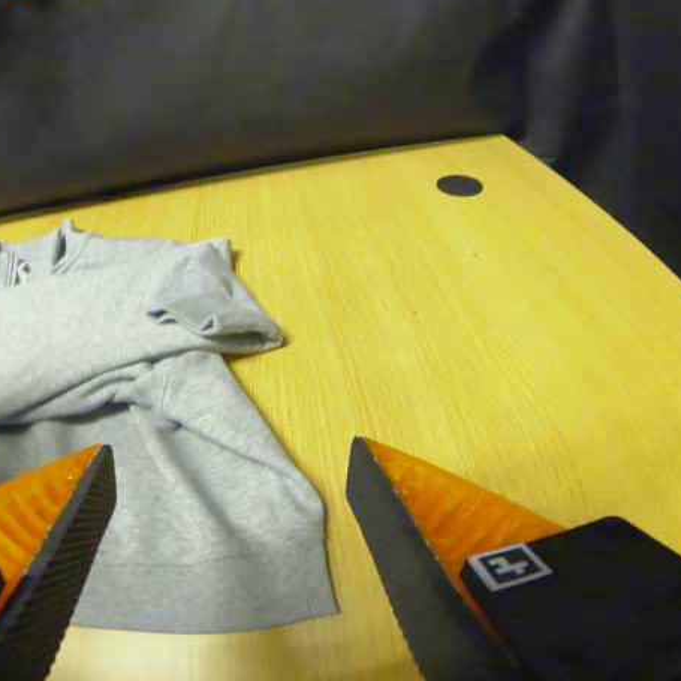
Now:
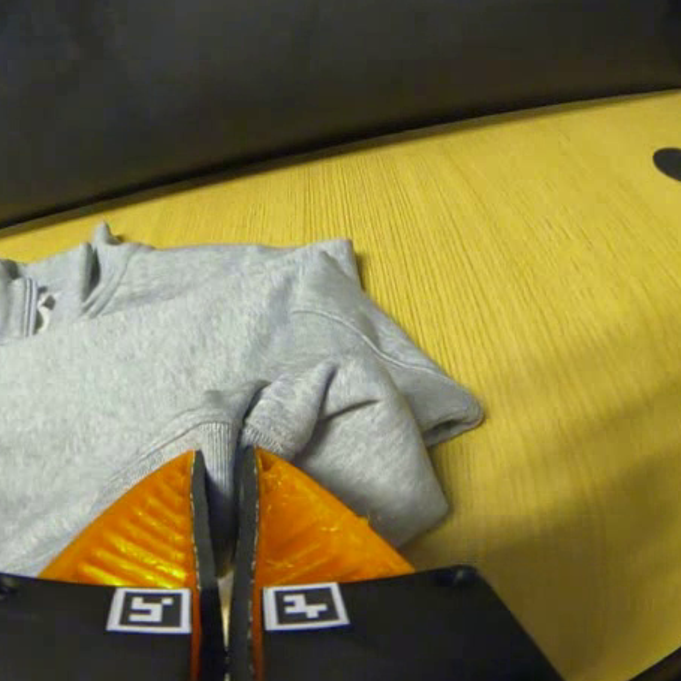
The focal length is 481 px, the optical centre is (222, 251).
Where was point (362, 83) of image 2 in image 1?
[242, 132]
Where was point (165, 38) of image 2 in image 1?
[114, 93]
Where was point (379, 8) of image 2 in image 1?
[259, 82]
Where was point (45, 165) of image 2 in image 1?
[15, 175]
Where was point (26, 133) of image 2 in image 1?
[5, 150]
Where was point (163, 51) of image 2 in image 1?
[112, 102]
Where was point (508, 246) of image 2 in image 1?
[315, 232]
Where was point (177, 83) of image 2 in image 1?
[118, 124]
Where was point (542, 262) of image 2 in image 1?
[335, 241]
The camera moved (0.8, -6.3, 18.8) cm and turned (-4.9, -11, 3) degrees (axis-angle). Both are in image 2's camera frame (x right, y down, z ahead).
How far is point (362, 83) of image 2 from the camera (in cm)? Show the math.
Match in image 1: (242, 132)
Lens distortion: too large to triangulate
Estimated depth ~ 37.0 cm
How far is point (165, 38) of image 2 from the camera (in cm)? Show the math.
Match in image 1: (114, 93)
Lens distortion: too large to triangulate
Estimated depth ~ 36.7 cm
